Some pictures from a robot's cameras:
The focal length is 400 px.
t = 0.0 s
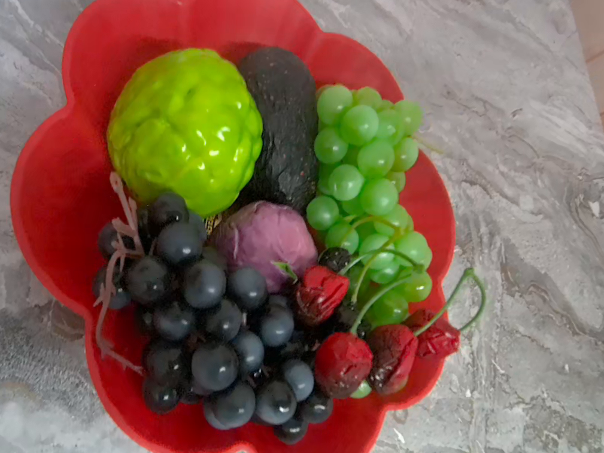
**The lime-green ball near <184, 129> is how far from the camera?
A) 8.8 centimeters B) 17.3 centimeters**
B

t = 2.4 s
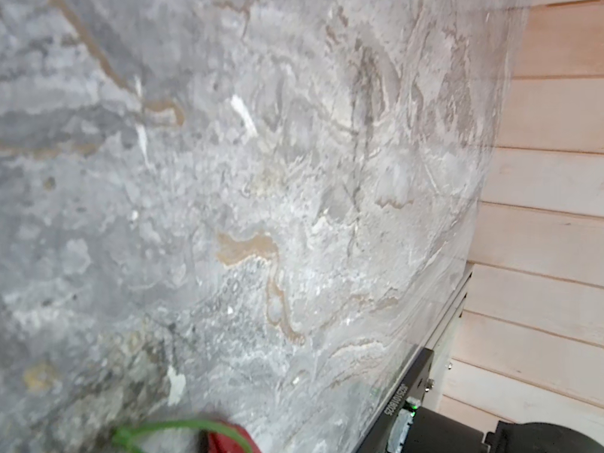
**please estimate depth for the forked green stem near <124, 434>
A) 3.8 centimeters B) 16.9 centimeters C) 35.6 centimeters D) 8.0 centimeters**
D

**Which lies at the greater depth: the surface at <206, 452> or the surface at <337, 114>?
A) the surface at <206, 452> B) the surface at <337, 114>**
B

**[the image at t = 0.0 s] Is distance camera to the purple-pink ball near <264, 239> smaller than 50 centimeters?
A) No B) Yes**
B

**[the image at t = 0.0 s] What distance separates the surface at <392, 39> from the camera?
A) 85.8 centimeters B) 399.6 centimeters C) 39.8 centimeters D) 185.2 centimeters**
C

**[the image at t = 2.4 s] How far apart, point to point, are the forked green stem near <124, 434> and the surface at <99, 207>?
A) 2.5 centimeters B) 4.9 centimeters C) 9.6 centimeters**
B

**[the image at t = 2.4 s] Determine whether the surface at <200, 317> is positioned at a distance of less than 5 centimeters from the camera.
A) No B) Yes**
A

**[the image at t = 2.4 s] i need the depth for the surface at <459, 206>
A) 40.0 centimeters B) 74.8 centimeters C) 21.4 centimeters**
A

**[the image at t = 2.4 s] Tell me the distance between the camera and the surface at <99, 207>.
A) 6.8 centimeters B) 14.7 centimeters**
A

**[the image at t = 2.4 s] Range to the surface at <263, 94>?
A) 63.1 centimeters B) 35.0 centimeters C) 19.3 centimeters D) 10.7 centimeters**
D

